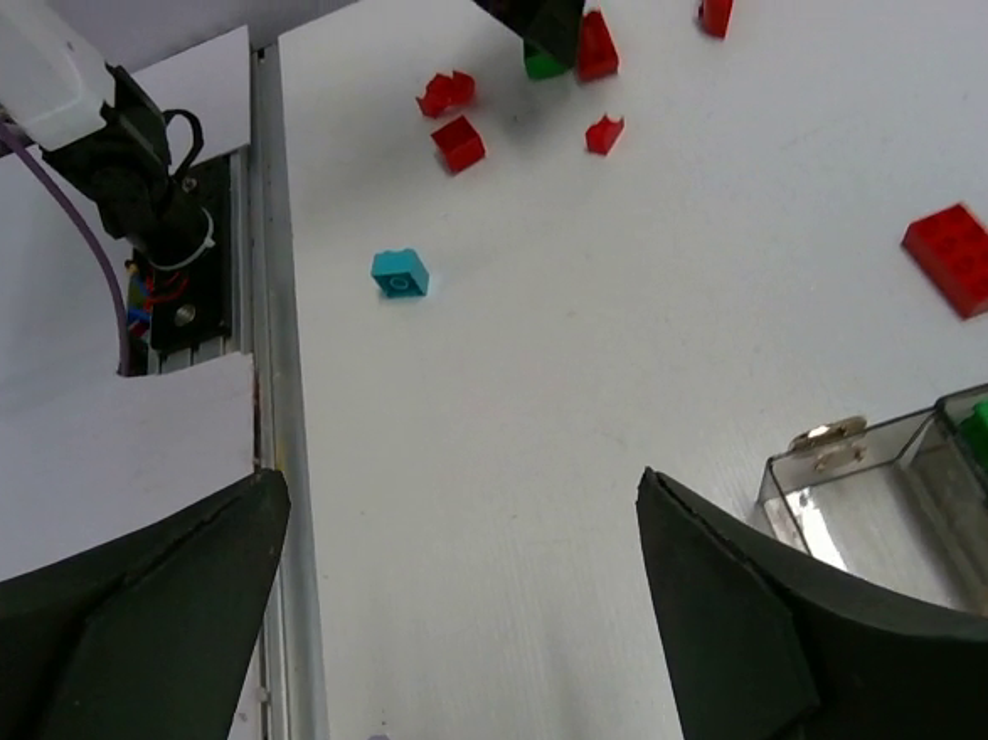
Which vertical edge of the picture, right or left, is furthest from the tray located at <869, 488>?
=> left
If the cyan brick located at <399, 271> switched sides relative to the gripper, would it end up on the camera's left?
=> no
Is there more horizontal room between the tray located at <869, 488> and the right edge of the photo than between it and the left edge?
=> no
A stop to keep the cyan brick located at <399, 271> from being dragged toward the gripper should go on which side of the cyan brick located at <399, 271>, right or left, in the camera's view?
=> right
